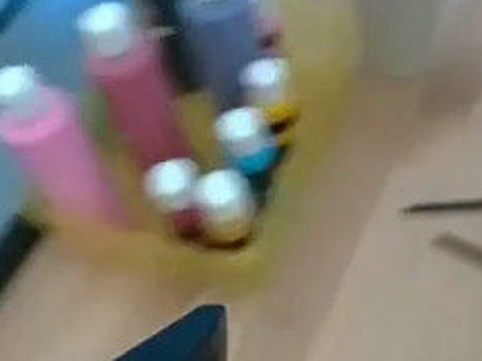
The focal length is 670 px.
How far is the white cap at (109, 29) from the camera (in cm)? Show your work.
True size ≈ 3.5 cm
Edge pixels: (78, 29), (134, 29)
Apparent size = 134 - 78 = 56 px
Depth = focal length · true size / apparent size = 670 · 3.5 / 56 = 41.9 cm
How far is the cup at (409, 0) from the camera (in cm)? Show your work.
True size ≈ 6.7 cm
Edge pixels: (355, 0), (442, 0)
Apparent size = 442 - 355 = 87 px
Depth = focal length · true size / apparent size = 670 · 6.7 / 87 = 51.6 cm
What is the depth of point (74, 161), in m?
0.423
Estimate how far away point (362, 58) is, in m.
0.601
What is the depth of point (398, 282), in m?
0.476
